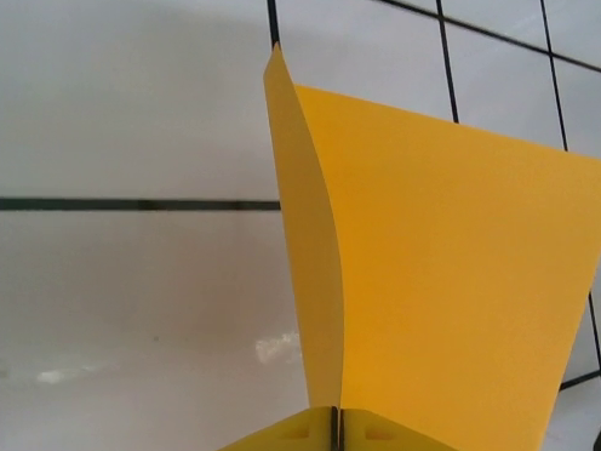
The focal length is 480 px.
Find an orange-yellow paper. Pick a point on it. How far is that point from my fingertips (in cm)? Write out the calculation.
Where the fingertips would meet: pixel (338, 433), depth ≈ 9.4 cm
Orange-yellow paper: pixel (445, 240), depth ≈ 9.9 cm
Ahead = object depth - fingertip depth = 9.9 - 9.4 = 0.5 cm
Right of the fingertips ≈ 2.2 cm
Down from the fingertips ≈ -3.8 cm
Distance = √(ahead² + right² + down²) = √(0.5² + 2.2² + (-3.8)²) = 4.4 cm
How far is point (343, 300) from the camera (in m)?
0.103
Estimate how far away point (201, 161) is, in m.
0.164
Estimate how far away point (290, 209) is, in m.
0.107
